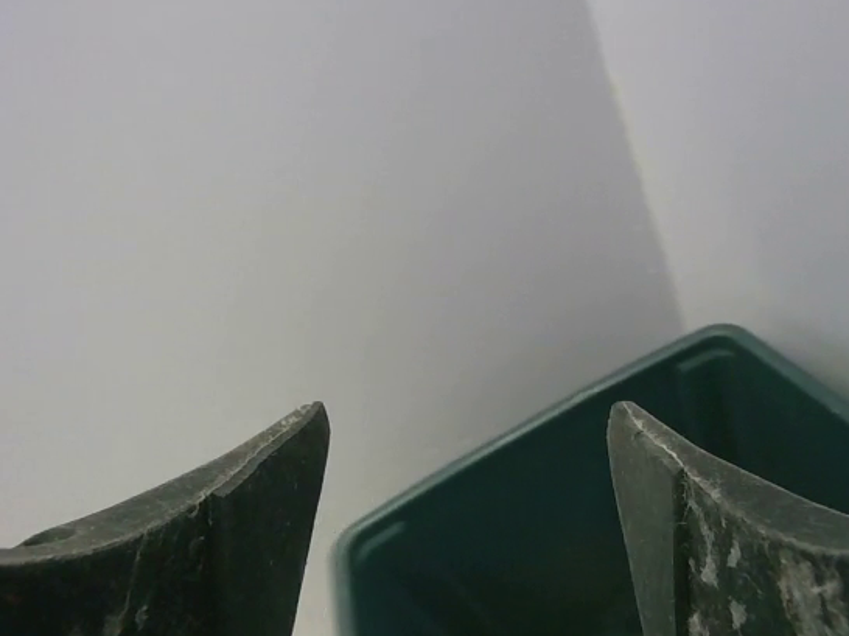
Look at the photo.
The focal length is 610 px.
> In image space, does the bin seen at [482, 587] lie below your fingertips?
yes
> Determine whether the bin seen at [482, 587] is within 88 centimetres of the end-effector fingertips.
yes
